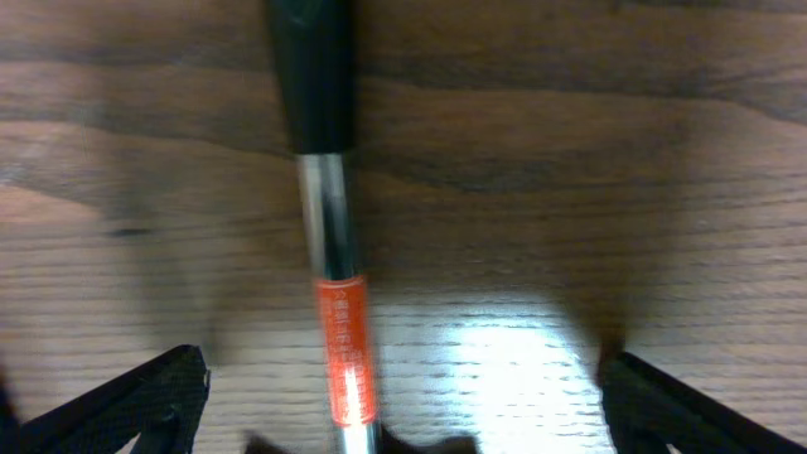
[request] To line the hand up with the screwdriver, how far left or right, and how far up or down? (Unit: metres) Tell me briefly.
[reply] 0.01 metres left and 0.07 metres up, then it's aligned.
